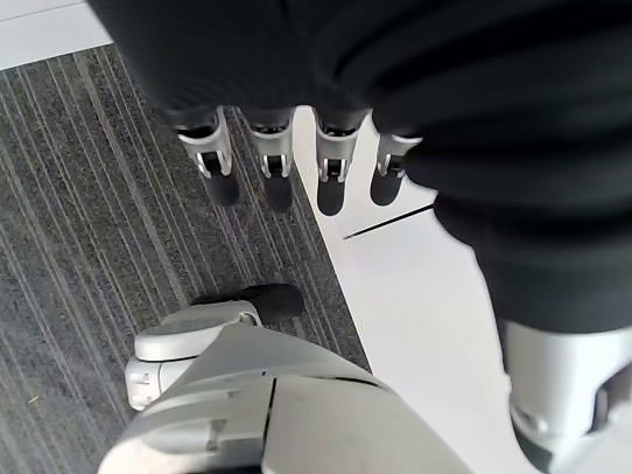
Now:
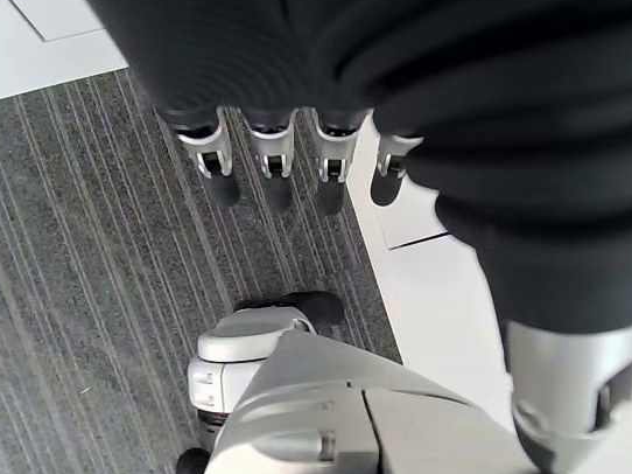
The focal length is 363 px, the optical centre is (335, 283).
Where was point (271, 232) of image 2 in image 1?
[224, 226]
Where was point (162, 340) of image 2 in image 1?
[114, 342]
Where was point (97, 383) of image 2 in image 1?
[46, 391]
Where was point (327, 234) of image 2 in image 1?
[282, 225]
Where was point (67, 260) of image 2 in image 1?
[4, 263]
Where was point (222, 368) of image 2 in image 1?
[159, 367]
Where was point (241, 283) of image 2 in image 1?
[196, 278]
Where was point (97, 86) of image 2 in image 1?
[28, 76]
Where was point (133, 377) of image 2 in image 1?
[85, 382]
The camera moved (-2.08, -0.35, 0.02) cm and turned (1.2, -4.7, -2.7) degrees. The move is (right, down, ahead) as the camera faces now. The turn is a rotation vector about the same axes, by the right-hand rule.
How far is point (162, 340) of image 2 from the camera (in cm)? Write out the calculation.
Same point in image 1: (114, 342)
Lens distortion: small
Corrected for the turn = (114, 342) rotated by (-1.2, 4.7, 2.7) degrees = (150, 338)
Disparity in x = 150 - 162 = -12 px
Pixels from centre = 150 - 335 = -185 px
Depth = (focal length × move right - pixels from centre × move ahead) / disparity = (363 × (-2.08) - (-185) × 0.02) / (-12) = (-755.04 - (-3.7)) / (-12) = -751.34 / (-12) = 62.6 cm
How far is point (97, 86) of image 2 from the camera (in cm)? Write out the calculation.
Same point in image 1: (28, 76)
Lens distortion: small
Corrected for the turn = (28, 76) rotated by (-1.2, 4.7, 2.7) degrees = (88, 86)
Disparity in x = 88 - 97 = -9 px, too small to triangulate
Estimated depth ≈ 61.2 cm
